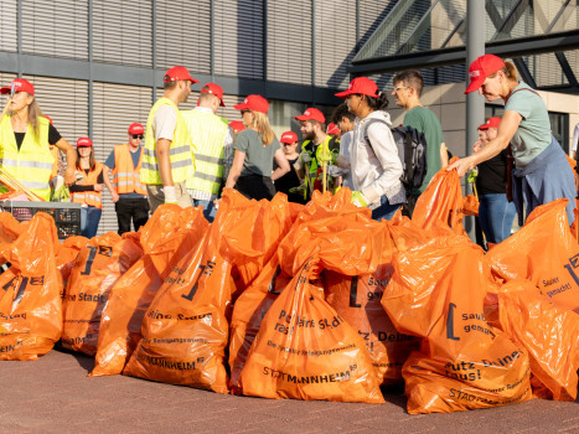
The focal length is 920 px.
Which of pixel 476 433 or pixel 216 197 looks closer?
pixel 476 433

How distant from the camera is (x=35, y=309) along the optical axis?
5.59m

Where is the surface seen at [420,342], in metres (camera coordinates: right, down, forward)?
(0.63, 0.60, 4.39)

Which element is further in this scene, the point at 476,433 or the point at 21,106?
the point at 21,106

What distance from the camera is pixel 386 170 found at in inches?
228

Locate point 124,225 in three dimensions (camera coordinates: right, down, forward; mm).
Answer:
(-2083, 102, 11712)

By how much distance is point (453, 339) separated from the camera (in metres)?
4.14

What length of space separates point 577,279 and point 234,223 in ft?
6.04

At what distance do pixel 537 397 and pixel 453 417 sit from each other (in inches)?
23.1

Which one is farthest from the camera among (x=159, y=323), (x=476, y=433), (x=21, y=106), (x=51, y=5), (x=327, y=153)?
(x=51, y=5)

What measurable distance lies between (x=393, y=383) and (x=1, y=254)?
102 inches

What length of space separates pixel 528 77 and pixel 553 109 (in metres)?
1.97

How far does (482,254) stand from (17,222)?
2.98 meters

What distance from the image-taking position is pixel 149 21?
16313mm

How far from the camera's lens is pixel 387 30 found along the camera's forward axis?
17.1 metres

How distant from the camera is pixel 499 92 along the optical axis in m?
5.71

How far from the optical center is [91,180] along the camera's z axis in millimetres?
11908

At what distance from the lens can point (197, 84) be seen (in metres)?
16.6

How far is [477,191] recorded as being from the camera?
28.4 ft

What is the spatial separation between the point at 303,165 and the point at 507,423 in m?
7.16

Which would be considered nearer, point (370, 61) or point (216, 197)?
point (216, 197)

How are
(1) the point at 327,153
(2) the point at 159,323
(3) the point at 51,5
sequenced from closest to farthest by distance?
(2) the point at 159,323 < (1) the point at 327,153 < (3) the point at 51,5

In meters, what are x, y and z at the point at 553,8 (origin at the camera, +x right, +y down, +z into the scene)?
(4.18, -3.30, 14.54)
